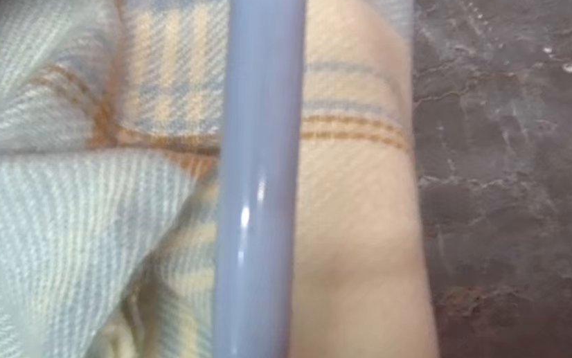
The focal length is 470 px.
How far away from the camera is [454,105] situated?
0.19m

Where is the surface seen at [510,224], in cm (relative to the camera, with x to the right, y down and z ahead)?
(7.9, 1.6, 17.8)

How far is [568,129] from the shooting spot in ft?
0.64

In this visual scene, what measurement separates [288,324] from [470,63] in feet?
0.55

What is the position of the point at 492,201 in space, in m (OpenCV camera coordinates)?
(0.074, 0.008, 0.180)

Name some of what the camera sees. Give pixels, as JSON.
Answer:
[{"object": "hanger", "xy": [258, 137]}]

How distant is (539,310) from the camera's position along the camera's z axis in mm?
167

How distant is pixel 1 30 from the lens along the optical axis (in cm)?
13.0

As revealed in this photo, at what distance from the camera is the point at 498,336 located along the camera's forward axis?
6.36 inches

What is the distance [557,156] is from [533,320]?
62 millimetres

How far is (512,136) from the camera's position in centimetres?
19.1

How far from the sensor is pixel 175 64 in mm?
145

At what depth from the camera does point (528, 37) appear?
8.29 inches
